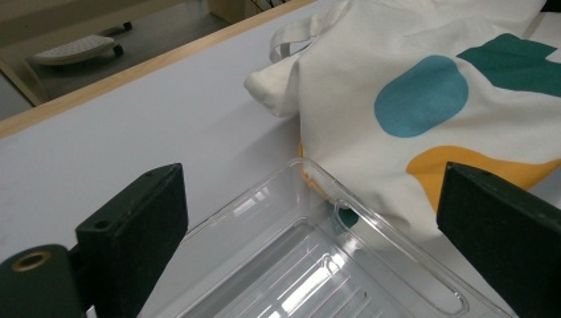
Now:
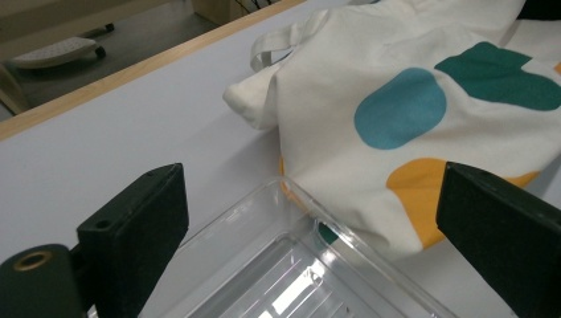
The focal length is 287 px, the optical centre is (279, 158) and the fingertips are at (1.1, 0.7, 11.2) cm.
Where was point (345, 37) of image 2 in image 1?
[366, 26]
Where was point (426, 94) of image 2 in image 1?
[448, 83]
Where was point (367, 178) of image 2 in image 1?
[387, 164]
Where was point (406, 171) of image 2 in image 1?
[427, 158]
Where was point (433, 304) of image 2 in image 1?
[457, 282]
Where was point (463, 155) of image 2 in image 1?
[485, 143]
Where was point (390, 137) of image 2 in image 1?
[410, 125]
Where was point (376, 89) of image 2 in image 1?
[397, 76]
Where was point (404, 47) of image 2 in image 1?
[425, 36]
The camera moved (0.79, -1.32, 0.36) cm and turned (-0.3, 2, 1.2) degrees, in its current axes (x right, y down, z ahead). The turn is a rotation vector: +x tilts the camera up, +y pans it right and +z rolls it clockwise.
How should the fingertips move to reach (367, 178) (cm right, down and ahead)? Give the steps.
Same point in image 1: (387, 164)
Lens distortion: small
Without the rotation = (387, 164) rotated by (0.3, -2, -1.2) degrees = (376, 160)
Parallax in y = 160 - 178 = -18 px
Pixels from centre = 160 - 158 = 2 px
Depth = (focal length * move down - pixels from centre * move ahead) / parallax = (287 * (-1.32) - 2 * 0.36) / (-18) = (-378.84 - 0.72) / (-18) = -379.56 / (-18) = 21.1 cm
Right of the camera = (x - centre x) * depth / focal length = (367 - 279) * 21.1 / 287 = 6.5 cm
Down from the camera = (y - centre y) * depth / focal length = (178 - 158) * 21.1 / 287 = 1.5 cm
Offset = (right, down, depth) - fingertips = (6.5, 1.5, 21.1) - (1.1, 0.7, 11.2) = (5.4, 0.8, 9.9) cm
Between the fingers? no
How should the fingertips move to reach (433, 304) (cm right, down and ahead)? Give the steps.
Same point in image 1: (457, 282)
Lens distortion: small
Without the rotation = (457, 282) rotated by (0.3, -2, -1.2) degrees = (446, 274)
Parallax in y = 274 - 304 = -30 px
Pixels from centre = 274 - 158 = 116 px
Depth = (focal length * move down - pixels from centre * move ahead) / parallax = (287 * (-1.32) - 116 * 0.36) / (-30) = (-378.84 - 41.76) / (-30) = -420.6 / (-30) = 14.0 cm
Right of the camera = (x - centre x) * depth / focal length = (433 - 279) * 14.0 / 287 = 7.5 cm
Down from the camera = (y - centre y) * depth / focal length = (304 - 158) * 14.0 / 287 = 7.1 cm
Offset = (right, down, depth) - fingertips = (7.5, 7.1, 14.0) - (1.1, 0.7, 11.2) = (6.4, 6.4, 2.8) cm
Between the fingers? no
